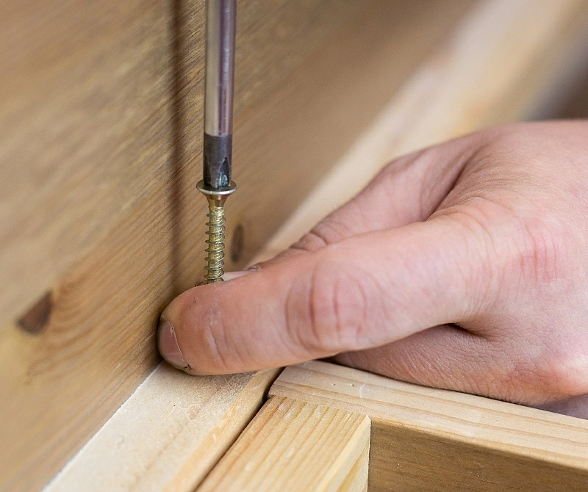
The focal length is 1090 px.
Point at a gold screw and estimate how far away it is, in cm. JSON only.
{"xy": [215, 230], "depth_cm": 24.4}
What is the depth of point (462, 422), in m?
0.24
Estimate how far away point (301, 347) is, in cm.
23.3
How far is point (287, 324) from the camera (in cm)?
22.9
